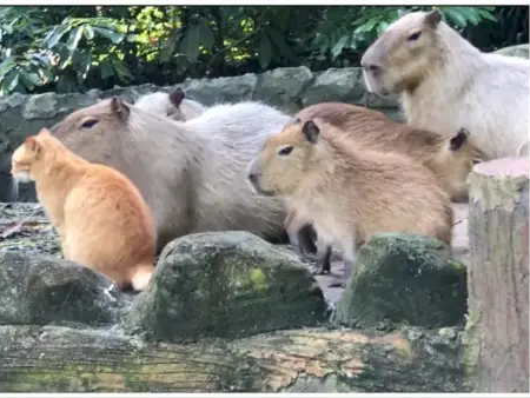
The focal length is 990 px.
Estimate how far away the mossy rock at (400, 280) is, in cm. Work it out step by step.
Endpoints: (336, 305), (467, 305)
Physical size ≈ 37.3 cm
Apparent size = 467 − 336 = 131 px
Depth = focal length × physical size / apparent size = 990 × 37.3 / 131 = 281.9 cm
